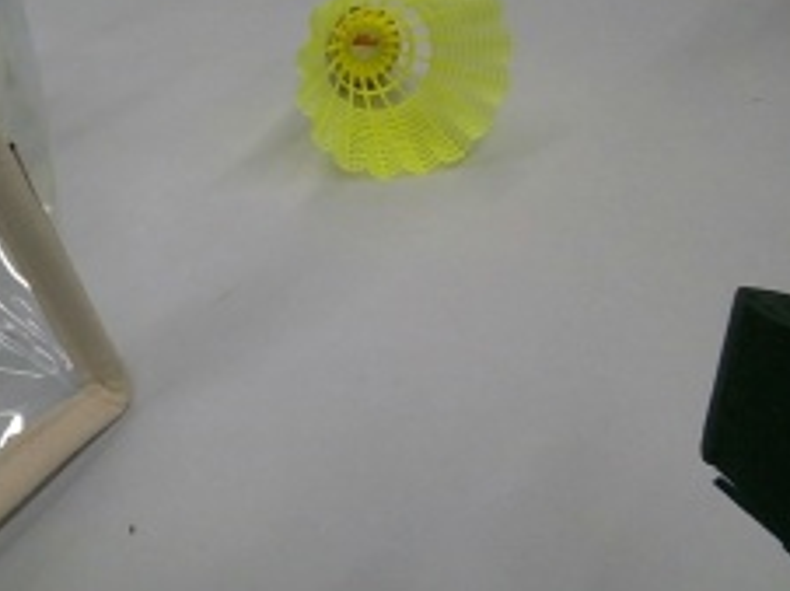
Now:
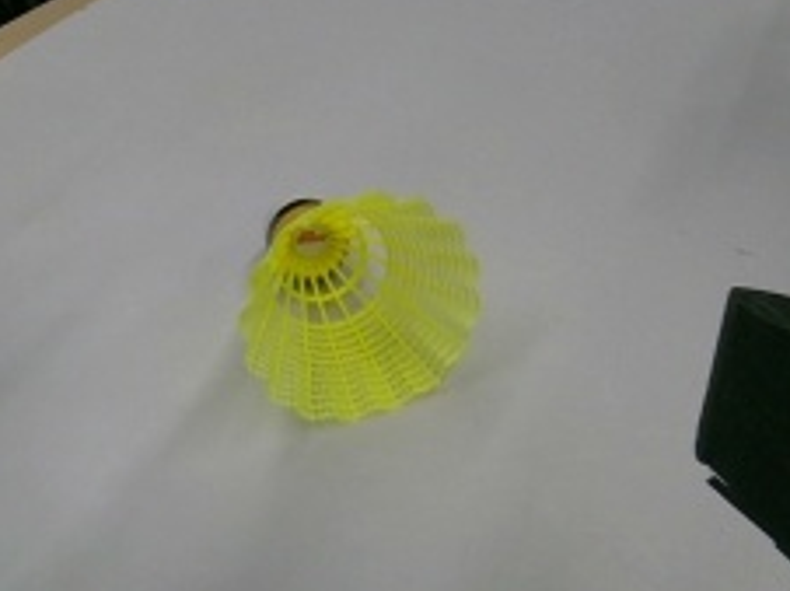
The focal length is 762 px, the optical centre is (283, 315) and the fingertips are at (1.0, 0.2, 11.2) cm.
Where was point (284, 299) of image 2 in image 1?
[334, 83]
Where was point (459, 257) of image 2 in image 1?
[495, 39]
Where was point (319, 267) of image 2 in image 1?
[369, 70]
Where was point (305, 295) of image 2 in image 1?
[354, 88]
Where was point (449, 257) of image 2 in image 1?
[486, 41]
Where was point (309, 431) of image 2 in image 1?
[344, 181]
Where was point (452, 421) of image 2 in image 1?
[471, 192]
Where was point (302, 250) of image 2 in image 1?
[356, 51]
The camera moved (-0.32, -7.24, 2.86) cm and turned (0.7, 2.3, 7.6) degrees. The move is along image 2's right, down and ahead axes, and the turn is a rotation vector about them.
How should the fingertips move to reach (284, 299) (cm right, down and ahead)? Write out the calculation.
Match in image 1: (334, 83)
Lens distortion: small
Without the rotation = (334, 83) rotated by (-0.7, -2.3, -7.6) degrees = (273, 91)
Parallax in y = 91 - 299 = -208 px
Pixels from centre = 91 - 315 = -224 px
Depth = (focal length * move down - pixels from centre * move ahead) / parallax = (762 * (-7.24) - (-224) * 2.86) / (-208) = (-5516.88 - (-640.64)) / (-208) = -4876.24 / (-208) = 23.4 cm
Right of the camera = (x - centre x) * depth / focal length = (284 - 283) * 23.4 / 762 = 0.0 cm
Down from the camera = (y - centre y) * depth / focal length = (299 - 315) * 23.4 / 762 = -0.5 cm
From the fingertips = (right, down, depth) - fingertips = (0.0, -0.5, 23.4) - (1.0, 0.2, 11.2) = (-1.0, -0.7, 12.2) cm
Would the fingertips close on that exact spot? no
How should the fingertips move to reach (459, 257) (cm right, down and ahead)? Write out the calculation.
Match in image 1: (495, 39)
Lens distortion: small
Without the rotation = (495, 39) rotated by (-0.7, -2.3, -7.6) degrees = (425, 29)
Parallax in y = 29 - 257 = -228 px
Pixels from centre = 29 - 315 = -286 px
Depth = (focal length * move down - pixels from centre * move ahead) / parallax = (762 * (-7.24) - (-286) * 2.86) / (-228) = (-5516.88 - (-817.96)) / (-228) = -4698.92 / (-228) = 20.6 cm
Right of the camera = (x - centre x) * depth / focal length = (459 - 283) * 20.6 / 762 = 4.8 cm
Down from the camera = (y - centre y) * depth / focal length = (257 - 315) * 20.6 / 762 = -1.6 cm
From the fingertips = (right, down, depth) - fingertips = (4.8, -1.6, 20.6) - (1.0, 0.2, 11.2) = (3.8, -1.8, 9.4) cm
Would the fingertips close on that exact spot? no
